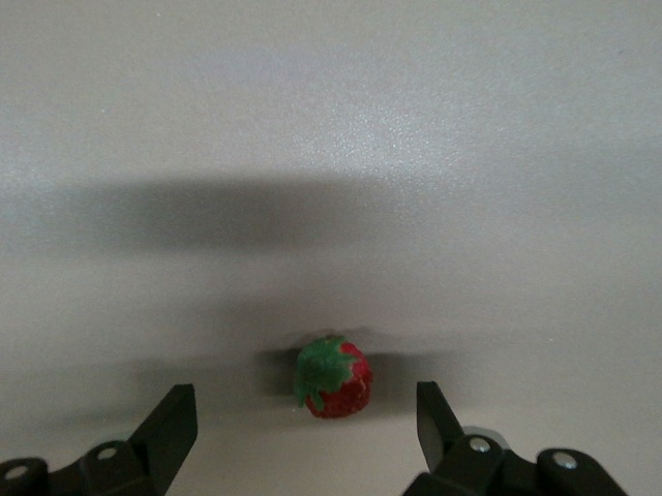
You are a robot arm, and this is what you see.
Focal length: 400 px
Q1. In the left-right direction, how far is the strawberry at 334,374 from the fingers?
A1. Right 1.1 cm

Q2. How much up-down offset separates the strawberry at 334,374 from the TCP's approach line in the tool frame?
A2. Up 1.3 cm

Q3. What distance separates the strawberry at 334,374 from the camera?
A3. 15.3 cm

